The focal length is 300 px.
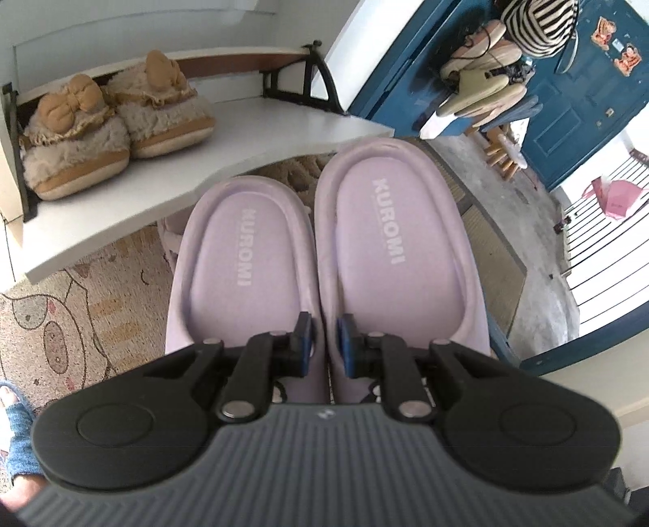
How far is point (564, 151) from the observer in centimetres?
188.1

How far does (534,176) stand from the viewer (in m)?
2.087

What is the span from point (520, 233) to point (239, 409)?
161.9cm

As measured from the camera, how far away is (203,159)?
0.818ft

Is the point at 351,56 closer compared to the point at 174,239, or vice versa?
the point at 174,239

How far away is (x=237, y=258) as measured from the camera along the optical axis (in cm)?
15.9

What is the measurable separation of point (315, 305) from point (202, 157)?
18.8 cm

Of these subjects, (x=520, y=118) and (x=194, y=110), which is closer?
(x=194, y=110)

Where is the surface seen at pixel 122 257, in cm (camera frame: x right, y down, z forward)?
(-33.6, 0.7, 41.3)

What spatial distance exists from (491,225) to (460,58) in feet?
2.552

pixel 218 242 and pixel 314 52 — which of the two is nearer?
pixel 218 242

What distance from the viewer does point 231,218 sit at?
167mm

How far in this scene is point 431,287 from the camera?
14.9 cm

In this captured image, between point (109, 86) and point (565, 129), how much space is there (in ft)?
9.584

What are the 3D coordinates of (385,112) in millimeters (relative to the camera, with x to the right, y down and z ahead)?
(175, -413, 802)

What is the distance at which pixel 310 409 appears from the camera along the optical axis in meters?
0.062

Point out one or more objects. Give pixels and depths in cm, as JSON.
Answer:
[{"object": "white shelf", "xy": [252, 134], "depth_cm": 31.6}]

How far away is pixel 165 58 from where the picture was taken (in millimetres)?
231
